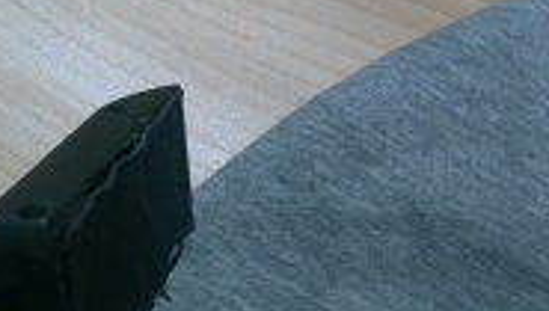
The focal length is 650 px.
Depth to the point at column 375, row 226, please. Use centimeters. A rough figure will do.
13 centimeters.
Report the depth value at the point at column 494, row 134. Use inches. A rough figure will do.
5 inches.
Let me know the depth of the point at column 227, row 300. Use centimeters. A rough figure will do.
13 centimeters.
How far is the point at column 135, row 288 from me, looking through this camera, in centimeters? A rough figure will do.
8 centimeters.
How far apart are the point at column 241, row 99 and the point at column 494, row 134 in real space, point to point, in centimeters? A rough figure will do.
6 centimeters.
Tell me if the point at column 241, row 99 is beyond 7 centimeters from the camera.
Yes.
